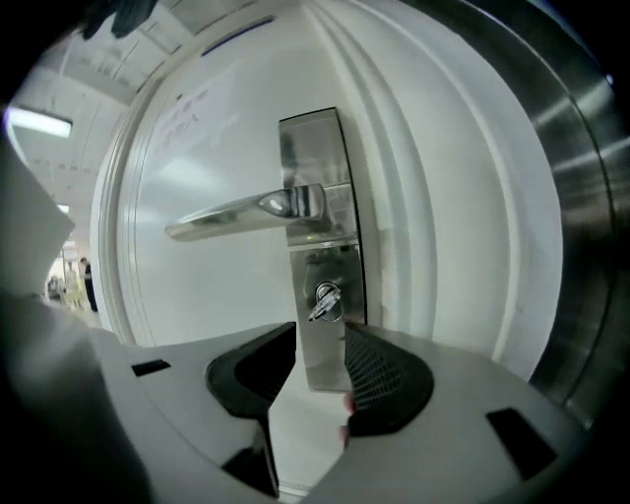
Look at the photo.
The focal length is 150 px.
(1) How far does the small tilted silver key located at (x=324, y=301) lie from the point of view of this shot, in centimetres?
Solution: 12.8 centimetres.
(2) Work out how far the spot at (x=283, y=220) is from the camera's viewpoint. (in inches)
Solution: 3.2 inches.
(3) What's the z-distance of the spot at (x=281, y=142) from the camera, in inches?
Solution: 5.5 inches.
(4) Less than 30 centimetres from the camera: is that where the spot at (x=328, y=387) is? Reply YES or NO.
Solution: YES.
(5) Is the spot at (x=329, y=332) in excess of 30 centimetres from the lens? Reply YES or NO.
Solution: NO.
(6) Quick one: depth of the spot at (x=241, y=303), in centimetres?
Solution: 16.2 centimetres.
